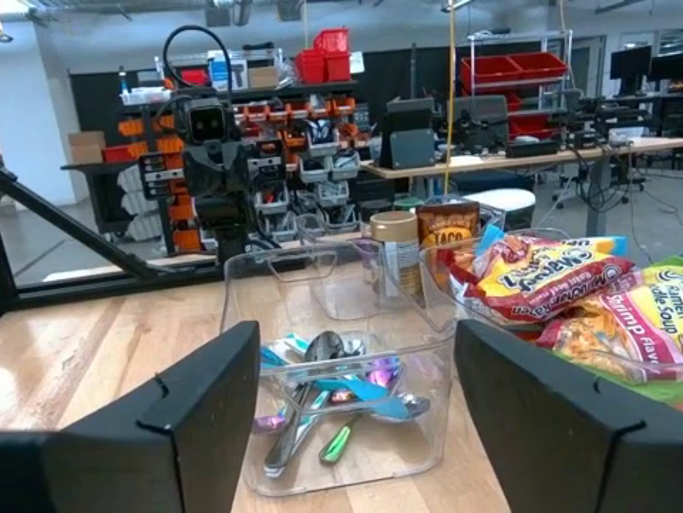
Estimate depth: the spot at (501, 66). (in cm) around 475.2 cm
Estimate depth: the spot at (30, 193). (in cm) around 63.9 cm
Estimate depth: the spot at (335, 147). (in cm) around 230.0 cm
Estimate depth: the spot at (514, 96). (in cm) around 461.8 cm
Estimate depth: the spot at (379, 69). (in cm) around 495.2 cm
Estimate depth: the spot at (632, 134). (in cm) around 284.2 cm
